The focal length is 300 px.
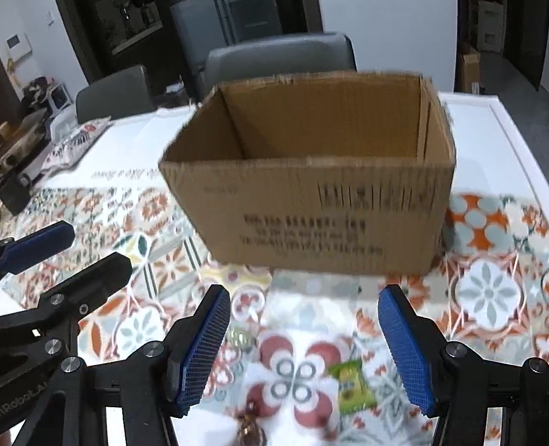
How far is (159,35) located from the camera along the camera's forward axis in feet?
6.864

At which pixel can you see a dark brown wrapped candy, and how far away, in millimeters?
(253, 435), 216 millimeters

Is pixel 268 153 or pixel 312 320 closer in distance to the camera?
pixel 312 320

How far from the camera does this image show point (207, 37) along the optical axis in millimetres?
1370

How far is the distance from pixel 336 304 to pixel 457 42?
129.4cm

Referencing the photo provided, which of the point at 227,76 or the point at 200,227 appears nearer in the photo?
the point at 200,227

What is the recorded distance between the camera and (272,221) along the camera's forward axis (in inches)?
9.97

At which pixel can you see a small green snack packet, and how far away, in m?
(351, 386), 0.216 m

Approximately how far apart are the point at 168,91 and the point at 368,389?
255.2 centimetres

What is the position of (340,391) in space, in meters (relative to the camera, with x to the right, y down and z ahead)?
(0.051, 0.139, 0.218)

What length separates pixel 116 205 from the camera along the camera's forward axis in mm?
488

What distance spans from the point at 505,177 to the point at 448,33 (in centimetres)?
104.0

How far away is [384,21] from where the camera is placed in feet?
3.263

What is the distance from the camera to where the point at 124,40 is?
7.551ft

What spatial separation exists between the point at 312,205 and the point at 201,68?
5.352ft

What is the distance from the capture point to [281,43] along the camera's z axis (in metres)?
0.599

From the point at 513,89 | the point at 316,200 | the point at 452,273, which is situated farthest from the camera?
the point at 513,89

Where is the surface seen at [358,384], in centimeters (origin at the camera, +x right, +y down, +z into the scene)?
(6.5, 13.4, 21.6)

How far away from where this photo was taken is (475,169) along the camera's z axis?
0.349m
